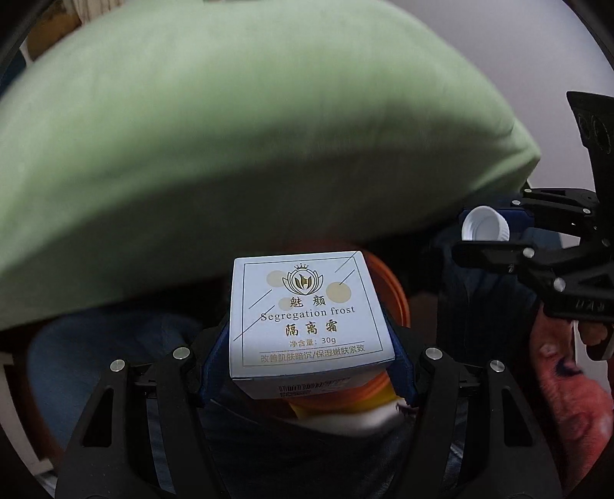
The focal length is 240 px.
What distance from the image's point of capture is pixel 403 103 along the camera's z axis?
5.20 inches

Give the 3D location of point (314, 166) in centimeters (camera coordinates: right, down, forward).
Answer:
(0.4, -5.7, 15.4)

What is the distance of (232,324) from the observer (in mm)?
88

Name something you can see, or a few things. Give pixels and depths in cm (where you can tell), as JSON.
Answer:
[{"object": "cap", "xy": [485, 228]}, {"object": "green bed", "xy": [230, 134], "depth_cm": 11.3}, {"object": "orange bin", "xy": [397, 295]}]

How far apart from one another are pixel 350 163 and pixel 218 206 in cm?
9.9

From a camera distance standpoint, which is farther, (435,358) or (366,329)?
(366,329)

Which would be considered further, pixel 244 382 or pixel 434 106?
pixel 434 106

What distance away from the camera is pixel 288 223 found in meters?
0.214

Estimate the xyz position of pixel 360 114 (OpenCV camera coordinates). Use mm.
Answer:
(32, -86, 130)

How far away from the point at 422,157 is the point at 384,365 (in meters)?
0.174

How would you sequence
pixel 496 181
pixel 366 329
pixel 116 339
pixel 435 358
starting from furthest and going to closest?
pixel 496 181
pixel 116 339
pixel 366 329
pixel 435 358

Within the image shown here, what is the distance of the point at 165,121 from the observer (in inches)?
3.79

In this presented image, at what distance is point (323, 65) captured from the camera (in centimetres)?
11.3

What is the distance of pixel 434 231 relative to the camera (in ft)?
1.166

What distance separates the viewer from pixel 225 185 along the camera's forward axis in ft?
0.454

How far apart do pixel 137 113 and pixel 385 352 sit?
17.1 cm

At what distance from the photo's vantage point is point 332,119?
12.7 centimetres

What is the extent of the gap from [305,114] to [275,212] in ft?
0.286
